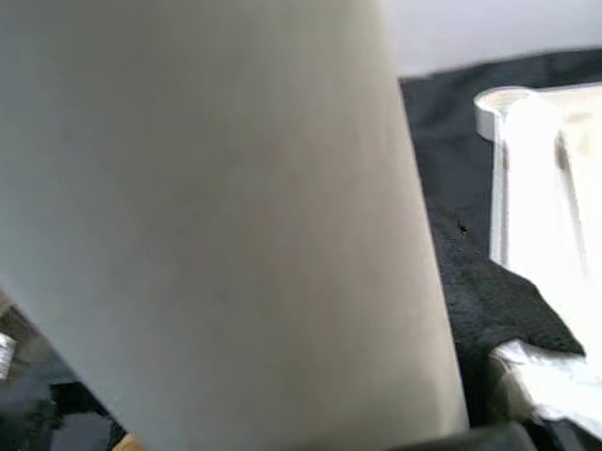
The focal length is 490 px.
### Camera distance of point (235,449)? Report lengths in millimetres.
62 millimetres.

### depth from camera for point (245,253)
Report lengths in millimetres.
49 millimetres.

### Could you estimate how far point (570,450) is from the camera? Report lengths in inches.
3 inches.

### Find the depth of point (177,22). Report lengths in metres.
0.04 metres.

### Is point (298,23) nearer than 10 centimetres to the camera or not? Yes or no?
Yes.

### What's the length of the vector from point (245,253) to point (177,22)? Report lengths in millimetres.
22 millimetres.

